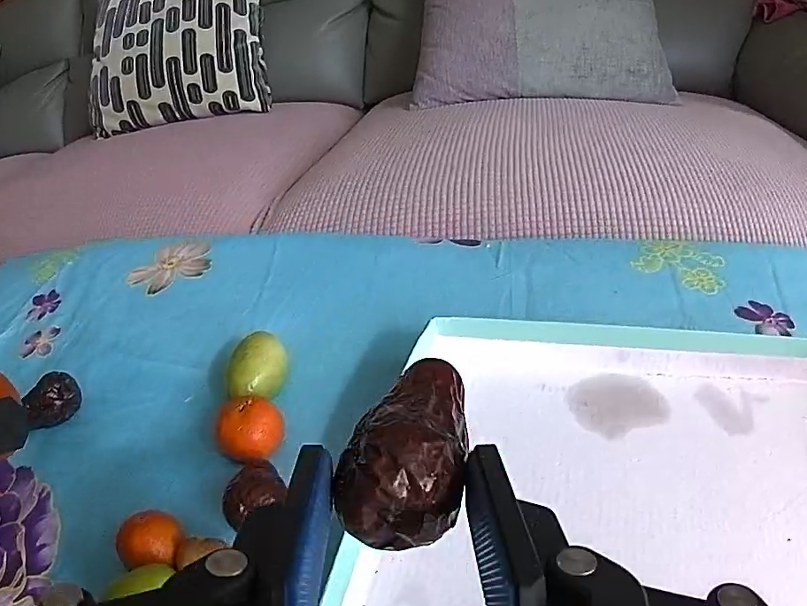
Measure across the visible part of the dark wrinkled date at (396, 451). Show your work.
Physical span ≈ 2.6 cm
Endpoints: (346, 445), (464, 461)
Apparent span = √((464 − 346)² + (461 − 445)²) = 119 px
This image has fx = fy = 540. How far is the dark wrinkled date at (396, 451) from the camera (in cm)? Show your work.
Distance = focal length × physical span / apparent span = 540 × 2.6 / 119 = 11.8 cm
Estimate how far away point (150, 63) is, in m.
0.829
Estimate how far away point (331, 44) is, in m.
0.931
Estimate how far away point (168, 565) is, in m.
0.218
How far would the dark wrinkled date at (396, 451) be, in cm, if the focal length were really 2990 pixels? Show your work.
Distance = focal length × physical span / apparent span = 2990 × 2.6 / 119 = 65.3 cm
